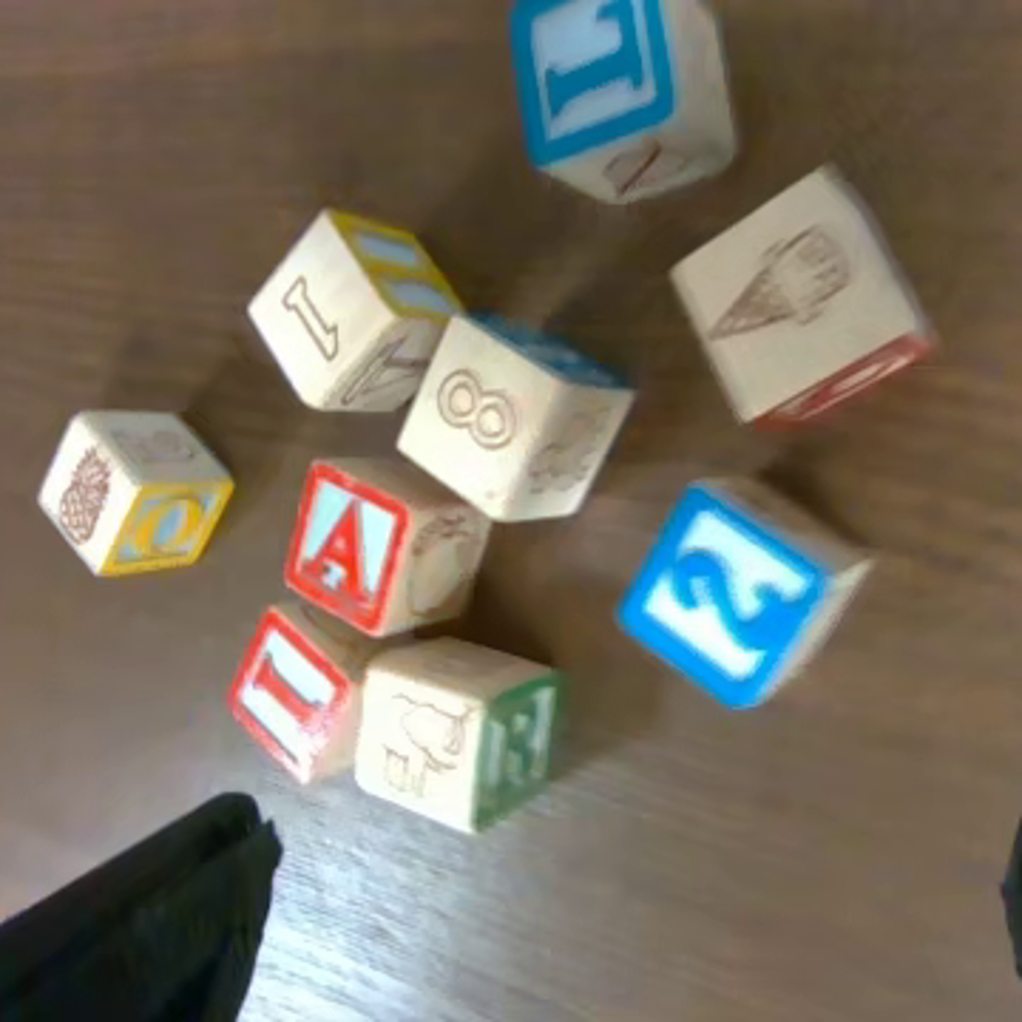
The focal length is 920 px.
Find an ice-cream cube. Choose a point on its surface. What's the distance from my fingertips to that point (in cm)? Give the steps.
Where the fingertips would meet: pixel (631, 846), depth ≈ 9.5 cm
Ice-cream cube: pixel (804, 293), depth ≈ 15.5 cm
Ahead = object depth − fingertip depth = 15.5 − 9.5 = 6.0 cm
Right of the fingertips ≈ 2.9 cm
Down from the fingertips ≈ -7.1 cm
Distance = √(ahead² + right² + down²) = √(6.0² + 2.9² + (-7.1)²) = 9.7 cm
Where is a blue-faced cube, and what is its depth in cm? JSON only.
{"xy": [745, 591], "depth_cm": 16.2}
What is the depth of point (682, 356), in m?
0.198
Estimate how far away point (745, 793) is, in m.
0.195
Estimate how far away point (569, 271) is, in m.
0.209
